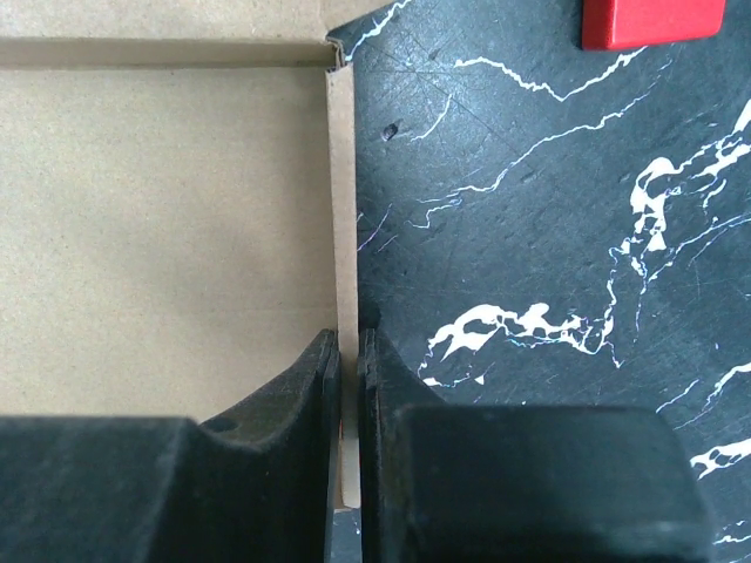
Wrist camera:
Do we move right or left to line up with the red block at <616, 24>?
right
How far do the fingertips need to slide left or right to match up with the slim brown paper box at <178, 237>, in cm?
left by 4.9
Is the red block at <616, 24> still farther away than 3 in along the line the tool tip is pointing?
no
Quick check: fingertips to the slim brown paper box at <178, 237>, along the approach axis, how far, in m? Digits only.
0.015
